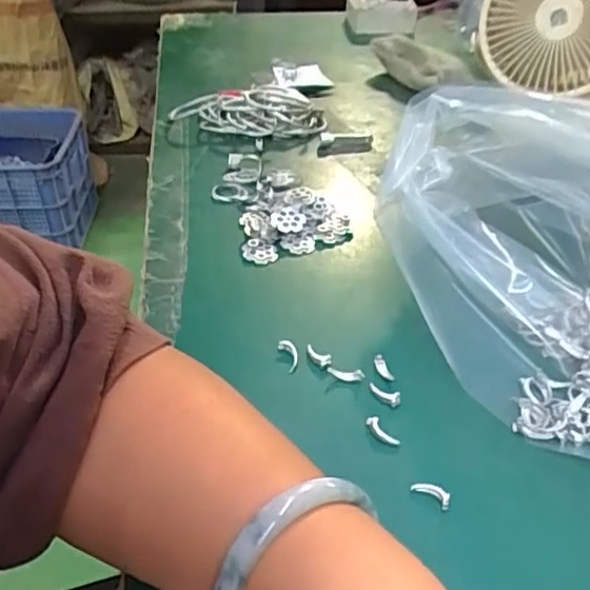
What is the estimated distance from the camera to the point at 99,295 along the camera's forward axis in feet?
0.82

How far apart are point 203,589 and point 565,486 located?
187mm

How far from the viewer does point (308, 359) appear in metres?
0.37

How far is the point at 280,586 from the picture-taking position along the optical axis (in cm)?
18.4

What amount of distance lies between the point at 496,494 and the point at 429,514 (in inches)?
1.41

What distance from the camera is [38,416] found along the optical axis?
9.25 inches

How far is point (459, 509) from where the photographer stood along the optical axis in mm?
298

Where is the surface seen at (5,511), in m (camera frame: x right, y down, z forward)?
(-0.112, 0.084, 0.235)

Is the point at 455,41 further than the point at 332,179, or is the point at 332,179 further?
the point at 455,41

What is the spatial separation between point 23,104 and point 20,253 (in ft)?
4.84

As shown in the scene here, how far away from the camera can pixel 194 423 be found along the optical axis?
235mm

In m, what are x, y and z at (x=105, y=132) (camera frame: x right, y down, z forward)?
(-0.590, -0.508, 1.891)

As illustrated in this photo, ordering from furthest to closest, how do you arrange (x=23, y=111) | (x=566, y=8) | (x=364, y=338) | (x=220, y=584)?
(x=23, y=111) > (x=566, y=8) > (x=364, y=338) > (x=220, y=584)

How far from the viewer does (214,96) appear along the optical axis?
1.927 feet

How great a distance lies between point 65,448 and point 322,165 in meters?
0.39

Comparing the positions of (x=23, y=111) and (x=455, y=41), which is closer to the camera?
(x=455, y=41)

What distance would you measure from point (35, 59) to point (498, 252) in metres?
1.37

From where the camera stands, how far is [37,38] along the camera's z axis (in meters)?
1.38

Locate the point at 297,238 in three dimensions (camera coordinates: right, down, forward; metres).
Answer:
(0.002, -0.042, 0.457)

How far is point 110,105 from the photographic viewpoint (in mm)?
1823

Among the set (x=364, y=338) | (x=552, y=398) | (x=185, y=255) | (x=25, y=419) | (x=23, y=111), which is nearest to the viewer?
(x=25, y=419)

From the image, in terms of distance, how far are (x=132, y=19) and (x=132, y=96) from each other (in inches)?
10.61

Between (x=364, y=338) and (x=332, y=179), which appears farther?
(x=332, y=179)
